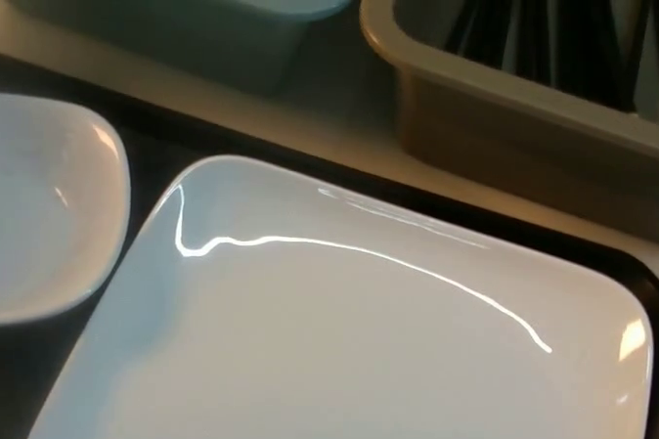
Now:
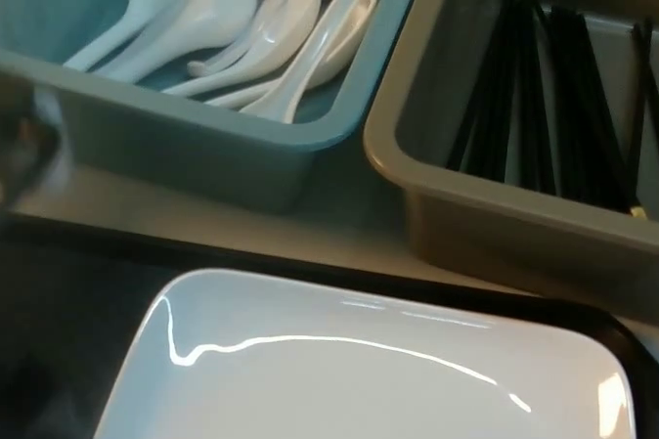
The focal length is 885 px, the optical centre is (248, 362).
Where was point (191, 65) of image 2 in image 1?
out of view
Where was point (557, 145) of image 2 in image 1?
[557, 38]
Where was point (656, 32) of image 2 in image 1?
out of view
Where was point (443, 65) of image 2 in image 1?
out of view
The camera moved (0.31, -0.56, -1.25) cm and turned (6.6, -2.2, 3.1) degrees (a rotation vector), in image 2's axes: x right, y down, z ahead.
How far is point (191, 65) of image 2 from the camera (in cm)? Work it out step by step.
Same point in image 1: out of view, so can't triangulate
Depth by eye: about 54.3 cm
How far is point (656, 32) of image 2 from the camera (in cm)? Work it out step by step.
Same point in image 1: out of view, so can't triangulate
Depth by eye: about 58.1 cm
